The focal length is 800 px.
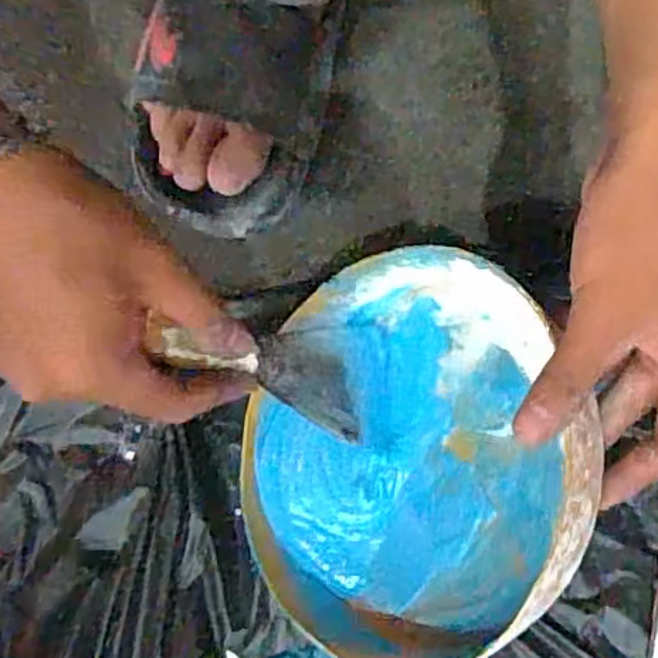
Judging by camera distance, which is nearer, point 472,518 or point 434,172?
point 472,518

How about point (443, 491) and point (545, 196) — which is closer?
point (443, 491)

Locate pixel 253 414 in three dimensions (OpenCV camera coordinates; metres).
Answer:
(-0.039, 0.047, 0.450)

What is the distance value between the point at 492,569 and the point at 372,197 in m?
0.252

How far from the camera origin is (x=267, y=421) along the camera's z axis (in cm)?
45.5

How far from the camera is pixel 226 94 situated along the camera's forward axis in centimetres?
50.3

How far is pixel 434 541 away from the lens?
403mm

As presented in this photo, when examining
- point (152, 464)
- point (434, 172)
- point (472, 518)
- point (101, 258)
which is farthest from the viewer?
point (434, 172)

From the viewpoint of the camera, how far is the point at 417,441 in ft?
1.376

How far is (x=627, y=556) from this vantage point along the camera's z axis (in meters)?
0.433

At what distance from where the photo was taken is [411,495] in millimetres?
415

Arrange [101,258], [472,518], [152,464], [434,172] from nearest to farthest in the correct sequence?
[101,258]
[472,518]
[152,464]
[434,172]

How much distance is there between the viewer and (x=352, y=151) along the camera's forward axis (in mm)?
524

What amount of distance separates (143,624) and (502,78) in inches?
15.92

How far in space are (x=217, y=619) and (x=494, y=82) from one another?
37.9 centimetres

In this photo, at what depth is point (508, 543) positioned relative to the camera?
0.374m

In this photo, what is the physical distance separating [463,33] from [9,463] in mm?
397

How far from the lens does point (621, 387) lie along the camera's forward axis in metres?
0.341

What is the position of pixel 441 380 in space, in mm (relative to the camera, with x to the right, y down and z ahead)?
(62, 27, 420)

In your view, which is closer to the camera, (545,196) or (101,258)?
(101,258)

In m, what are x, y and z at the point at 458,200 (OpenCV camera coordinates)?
(0.087, -0.084, 0.512)

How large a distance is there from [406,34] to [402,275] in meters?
0.213

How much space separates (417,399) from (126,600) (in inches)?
7.50
